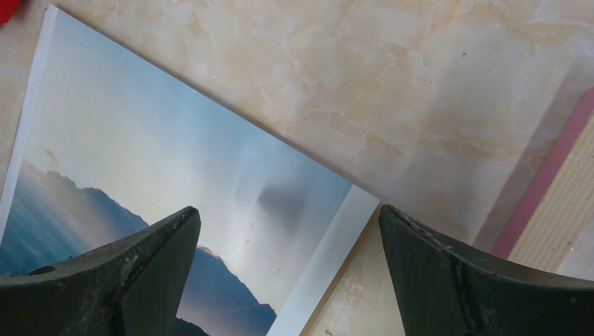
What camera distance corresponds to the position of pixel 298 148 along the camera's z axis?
0.548 feet

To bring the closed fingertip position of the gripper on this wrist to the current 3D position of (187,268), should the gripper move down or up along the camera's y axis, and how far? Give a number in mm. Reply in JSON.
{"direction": "down", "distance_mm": 23}

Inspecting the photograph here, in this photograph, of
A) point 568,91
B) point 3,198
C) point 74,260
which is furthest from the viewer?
point 3,198

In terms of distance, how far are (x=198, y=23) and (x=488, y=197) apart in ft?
0.62

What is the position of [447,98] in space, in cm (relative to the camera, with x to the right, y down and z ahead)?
(6.8, -3.3, 13.6)

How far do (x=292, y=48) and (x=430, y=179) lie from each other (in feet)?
0.32

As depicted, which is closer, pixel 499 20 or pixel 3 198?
pixel 499 20

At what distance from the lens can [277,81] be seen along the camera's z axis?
169 millimetres

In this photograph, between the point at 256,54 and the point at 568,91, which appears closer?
the point at 568,91

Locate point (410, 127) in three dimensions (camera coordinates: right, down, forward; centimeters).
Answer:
(5.4, -2.0, 14.3)

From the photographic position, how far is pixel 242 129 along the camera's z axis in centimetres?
18.0

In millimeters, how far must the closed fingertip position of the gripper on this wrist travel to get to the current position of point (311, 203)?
20

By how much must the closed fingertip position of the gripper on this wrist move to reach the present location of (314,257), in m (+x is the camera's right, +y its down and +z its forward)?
(0.014, 0.028, 0.017)

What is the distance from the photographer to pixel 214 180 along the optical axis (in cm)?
19.1

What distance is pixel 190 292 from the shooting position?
0.666 feet

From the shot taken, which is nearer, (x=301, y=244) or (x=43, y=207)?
(x=301, y=244)

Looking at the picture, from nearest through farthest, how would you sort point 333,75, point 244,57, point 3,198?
point 333,75
point 244,57
point 3,198

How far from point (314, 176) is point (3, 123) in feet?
1.04

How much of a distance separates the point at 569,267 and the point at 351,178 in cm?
9.7

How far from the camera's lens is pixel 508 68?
12.7cm

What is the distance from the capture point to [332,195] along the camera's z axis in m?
0.16

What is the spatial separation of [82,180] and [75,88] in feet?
0.24

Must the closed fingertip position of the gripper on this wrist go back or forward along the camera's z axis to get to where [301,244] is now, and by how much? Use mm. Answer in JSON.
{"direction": "forward", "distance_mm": 20}

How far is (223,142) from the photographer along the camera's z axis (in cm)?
18.6

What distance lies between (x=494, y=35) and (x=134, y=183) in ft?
0.76

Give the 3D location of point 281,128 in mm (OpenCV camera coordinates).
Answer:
(-9, -23, 170)

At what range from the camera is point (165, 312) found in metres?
0.11
